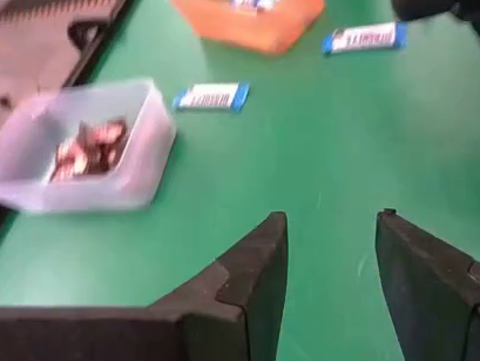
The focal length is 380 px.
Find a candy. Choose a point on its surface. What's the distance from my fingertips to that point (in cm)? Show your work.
Where the fingertips would meet: pixel (333, 227), depth: about 11.0 cm
Candy: pixel (382, 35), depth: about 43.0 cm
Ahead = object depth - fingertip depth = 43.0 - 11.0 = 32.0 cm
Right of the fingertips: about 8.5 cm
Down from the fingertips: about -16.1 cm
Total distance = sqrt(ahead^2 + right^2 + down^2) = sqrt(32.0^2 + 8.5^2 + (-16.1)^2) = 36.8 cm
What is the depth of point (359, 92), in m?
0.40
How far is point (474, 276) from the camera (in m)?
0.07
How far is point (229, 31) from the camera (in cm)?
48.0
